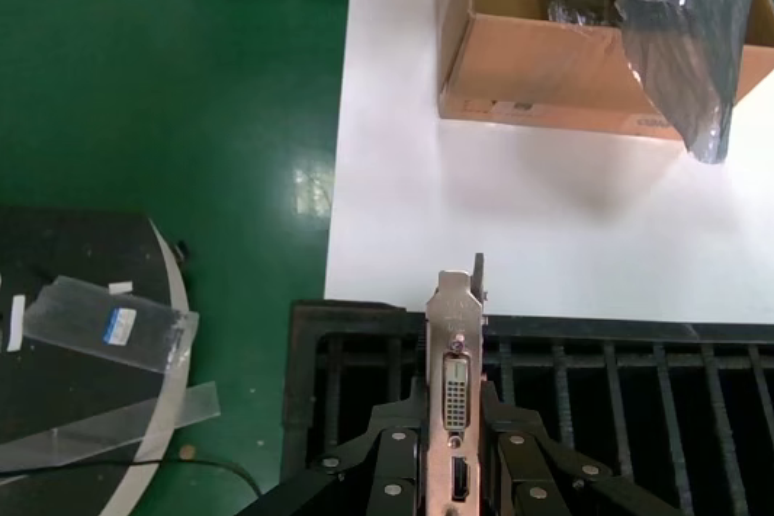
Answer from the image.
Physically, the packaging at pixel column 74, row 314 is about 25 centimeters in length.
The breadth of the packaging at pixel column 74, row 314 is about 10 centimeters.
